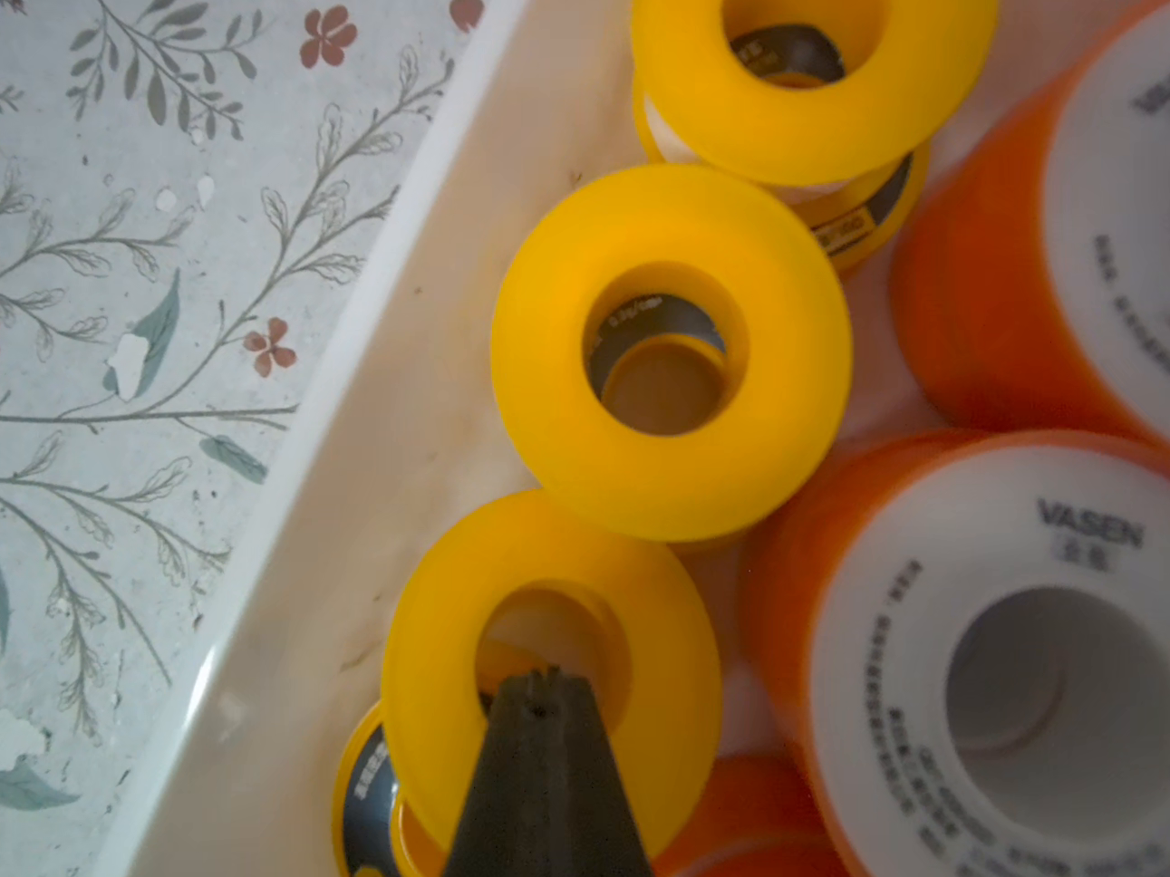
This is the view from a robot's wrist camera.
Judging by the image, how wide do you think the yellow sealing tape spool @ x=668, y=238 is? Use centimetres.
5.8 cm

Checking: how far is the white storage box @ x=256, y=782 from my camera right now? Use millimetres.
105 mm

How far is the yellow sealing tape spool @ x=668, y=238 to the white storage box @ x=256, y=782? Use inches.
4.4 in

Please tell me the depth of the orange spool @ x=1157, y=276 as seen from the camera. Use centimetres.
8.7 cm

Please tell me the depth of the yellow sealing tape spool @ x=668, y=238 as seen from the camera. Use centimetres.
10.2 cm

